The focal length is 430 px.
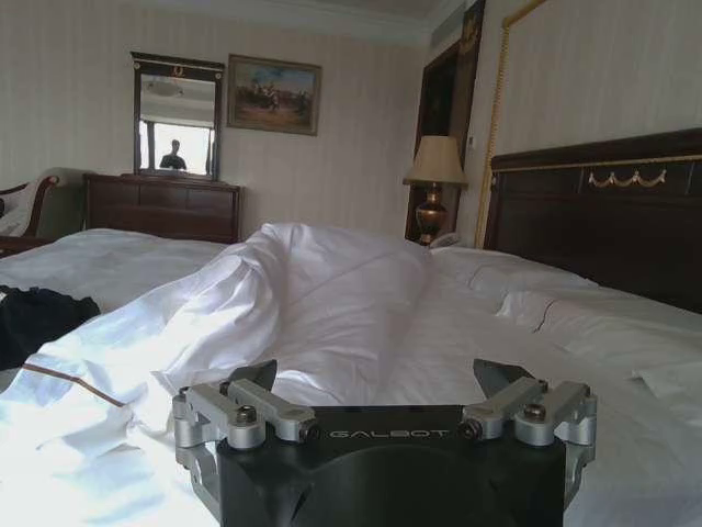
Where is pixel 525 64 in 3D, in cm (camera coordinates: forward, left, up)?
(229.7, -92.6, 109.7)

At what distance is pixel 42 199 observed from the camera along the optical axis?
302.0 centimetres

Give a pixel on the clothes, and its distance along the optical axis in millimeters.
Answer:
(32, 320), 739 millimeters

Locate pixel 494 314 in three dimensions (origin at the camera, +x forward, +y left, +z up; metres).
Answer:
(1.388, -0.453, -0.145)

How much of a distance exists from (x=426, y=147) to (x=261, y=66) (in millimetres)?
1863

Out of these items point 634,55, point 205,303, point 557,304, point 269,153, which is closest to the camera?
point 205,303

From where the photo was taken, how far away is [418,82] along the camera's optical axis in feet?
13.224

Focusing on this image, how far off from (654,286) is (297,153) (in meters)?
3.177

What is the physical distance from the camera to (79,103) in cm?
360.0

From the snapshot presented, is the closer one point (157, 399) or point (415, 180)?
point (157, 399)

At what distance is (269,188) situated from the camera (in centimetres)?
399.3

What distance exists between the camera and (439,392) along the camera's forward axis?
0.783 metres

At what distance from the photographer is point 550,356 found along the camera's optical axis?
3.389 ft

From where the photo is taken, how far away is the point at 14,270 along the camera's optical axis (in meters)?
1.189

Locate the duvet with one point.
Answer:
(384, 309)

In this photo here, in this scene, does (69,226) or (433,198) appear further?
(69,226)

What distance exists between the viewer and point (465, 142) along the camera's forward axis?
117.98 inches

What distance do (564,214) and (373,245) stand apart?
45.13 inches

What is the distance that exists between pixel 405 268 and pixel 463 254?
917 millimetres
